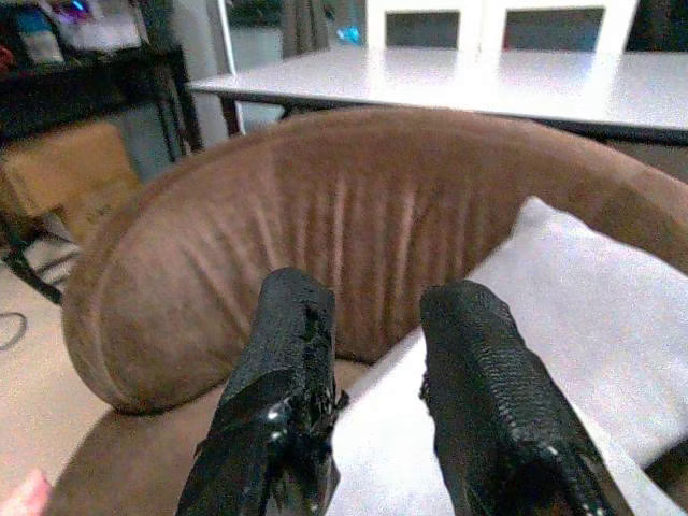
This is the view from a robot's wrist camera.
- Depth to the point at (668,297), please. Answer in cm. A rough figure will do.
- 34 cm from the camera.
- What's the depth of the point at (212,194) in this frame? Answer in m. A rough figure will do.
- The point at (212,194) sits about 0.63 m away.
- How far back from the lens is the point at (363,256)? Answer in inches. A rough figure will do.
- The point at (363,256) sits about 25 in away.
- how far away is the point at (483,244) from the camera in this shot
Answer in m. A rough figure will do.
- That's 0.56 m.
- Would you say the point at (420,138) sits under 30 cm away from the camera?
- nope
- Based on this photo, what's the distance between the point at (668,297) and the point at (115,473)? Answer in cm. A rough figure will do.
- It comes to 63 cm.
